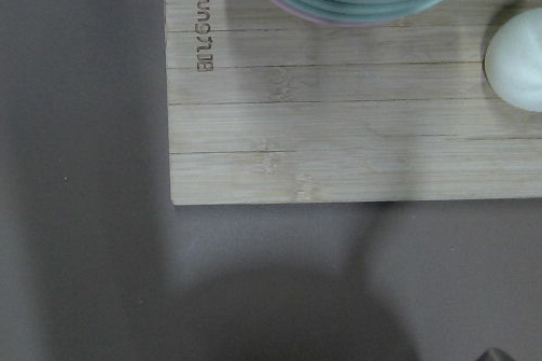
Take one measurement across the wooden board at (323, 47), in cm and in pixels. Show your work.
Physical size ≈ 19.8 cm
Edge pixels: (166, 50), (486, 44)
Size in the image = √((486 - 166)² + (50 - 44)²) = 320 px
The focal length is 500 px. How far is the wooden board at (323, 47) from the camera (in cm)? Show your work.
Distance = focal length × physical size / size in the image = 500 × 19.8 / 320 = 30.9 cm
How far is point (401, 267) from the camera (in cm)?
32.8
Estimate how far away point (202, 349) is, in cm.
33.7
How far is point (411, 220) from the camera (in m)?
0.326
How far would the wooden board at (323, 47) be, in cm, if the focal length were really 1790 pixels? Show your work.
Distance = focal length × physical size / size in the image = 1790 × 19.8 / 320 = 110.8 cm
